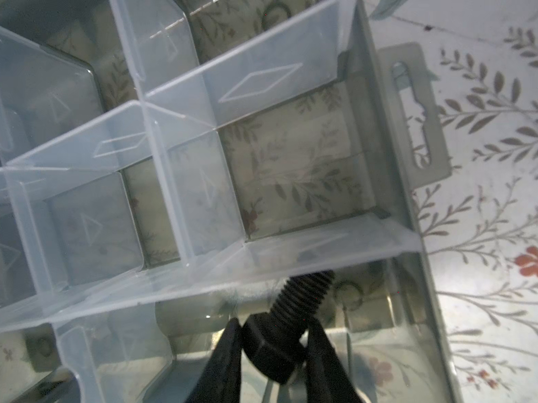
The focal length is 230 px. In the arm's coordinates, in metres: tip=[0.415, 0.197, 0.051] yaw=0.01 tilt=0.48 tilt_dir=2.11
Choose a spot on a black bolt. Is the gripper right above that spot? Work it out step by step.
Black bolt: pixel (272, 332)
Going straight down, the gripper lands at: (272, 331)
Error right in the picture ≈ 0.003 m
Error up in the picture ≈ 0.007 m
Picture right, in the arm's axes = (cos(yaw), sin(yaw)) = (cos(0.01), sin(0.01)) = (1.000, 0.010)
Picture up, in the arm's axes = (-sin(yaw), cos(yaw)) = (-0.010, 1.000)
Move = error right · picture right + error up · picture up = 0.003 · (1.000, 0.010) + 0.007 · (-0.010, 1.000) = (0.003, 0.007) m
New position = tip + move = (0.415, 0.197) + (0.003, 0.007) = (0.418, 0.204) m
Distance to move = √(0.003² + 0.007²) = 0.008 m
Lined up (within 0.02 m)? 0.008 < 0.02, so yes
